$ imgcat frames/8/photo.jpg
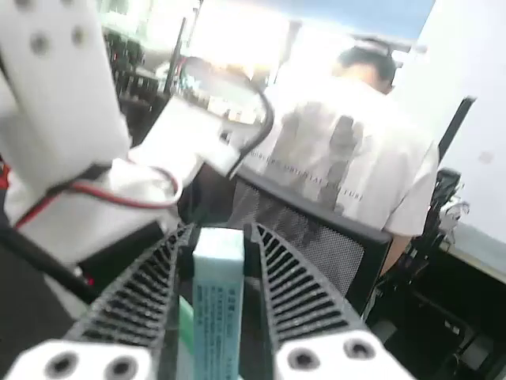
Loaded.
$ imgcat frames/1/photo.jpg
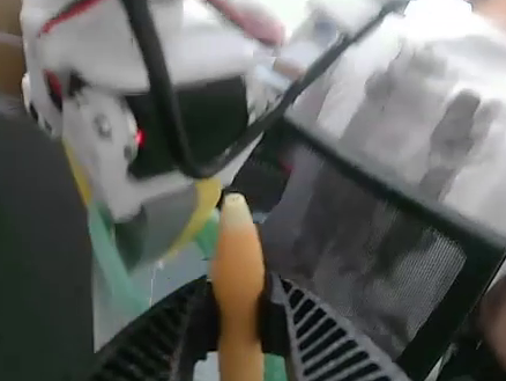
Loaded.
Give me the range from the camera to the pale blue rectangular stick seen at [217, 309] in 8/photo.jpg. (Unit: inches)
about 4.9 in
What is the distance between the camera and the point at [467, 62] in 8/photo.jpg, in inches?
about 68.7 in
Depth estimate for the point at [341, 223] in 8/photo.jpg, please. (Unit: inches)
about 22.6 in
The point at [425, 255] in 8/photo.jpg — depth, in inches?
about 47.5 in
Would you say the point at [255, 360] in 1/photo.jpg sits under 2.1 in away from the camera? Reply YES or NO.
NO
